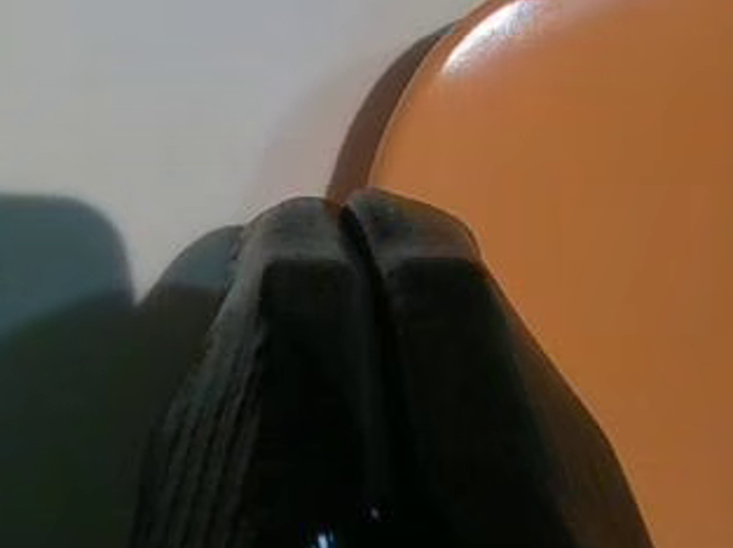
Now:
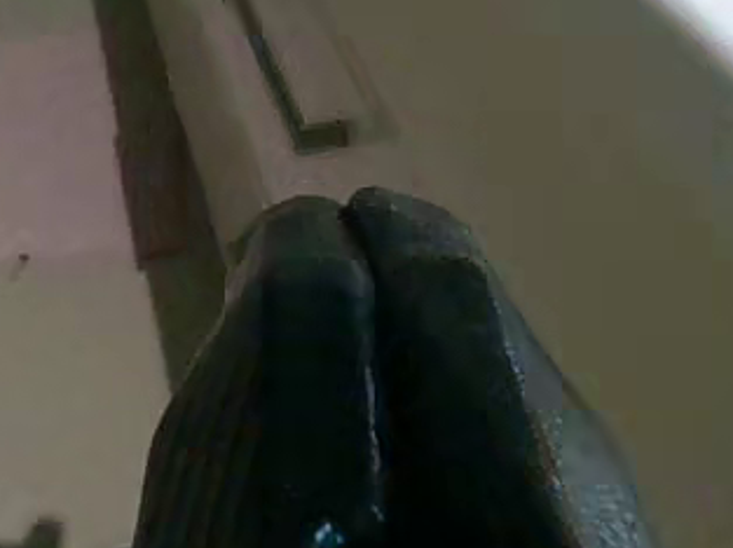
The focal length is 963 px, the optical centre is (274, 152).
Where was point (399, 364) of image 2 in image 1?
on the gripper
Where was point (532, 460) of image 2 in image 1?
on the gripper
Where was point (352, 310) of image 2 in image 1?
on the gripper
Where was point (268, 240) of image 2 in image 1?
on the gripper
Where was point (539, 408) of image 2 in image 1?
on the gripper
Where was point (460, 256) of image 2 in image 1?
on the gripper
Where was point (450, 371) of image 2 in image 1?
on the gripper
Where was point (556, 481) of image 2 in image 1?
on the gripper
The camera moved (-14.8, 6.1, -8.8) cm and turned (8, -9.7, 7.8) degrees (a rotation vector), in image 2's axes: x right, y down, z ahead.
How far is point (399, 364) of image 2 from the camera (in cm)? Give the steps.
Same point in image 1: it moves with the camera, so can't triangulate
Depth: about 6.9 cm
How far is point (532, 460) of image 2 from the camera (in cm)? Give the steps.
Same point in image 1: it moves with the camera, so can't triangulate
Depth: about 6.1 cm
